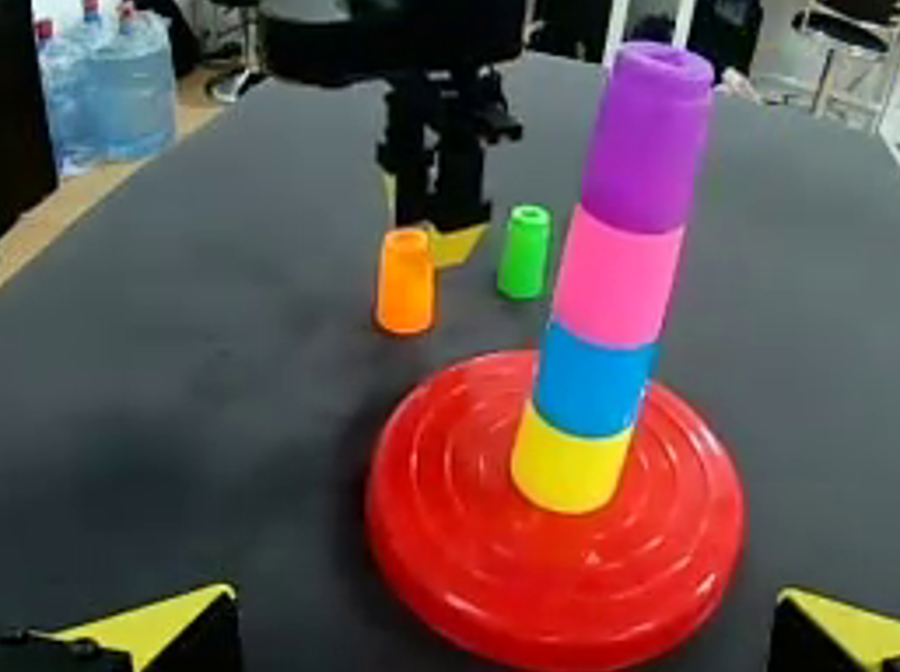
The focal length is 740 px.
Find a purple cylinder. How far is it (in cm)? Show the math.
Location: (653, 120)
Endpoints: (593, 126), (702, 148)
Apparent span = sqrt((702 - 593)^2 + (148 - 126)^2) = 111 px
Physical span ≈ 3.4 cm
Distance from the camera = focal length * physical span / apparent span = 740 * 3.4 / 111 = 22.7 cm
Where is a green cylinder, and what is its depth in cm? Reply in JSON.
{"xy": [527, 225], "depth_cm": 44.0}
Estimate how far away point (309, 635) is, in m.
0.269
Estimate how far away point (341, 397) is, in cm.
37.8
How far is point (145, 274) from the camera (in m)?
0.439
